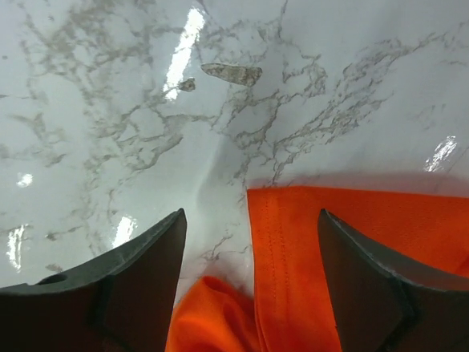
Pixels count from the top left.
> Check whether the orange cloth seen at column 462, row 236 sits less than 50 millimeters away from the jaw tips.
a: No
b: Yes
a
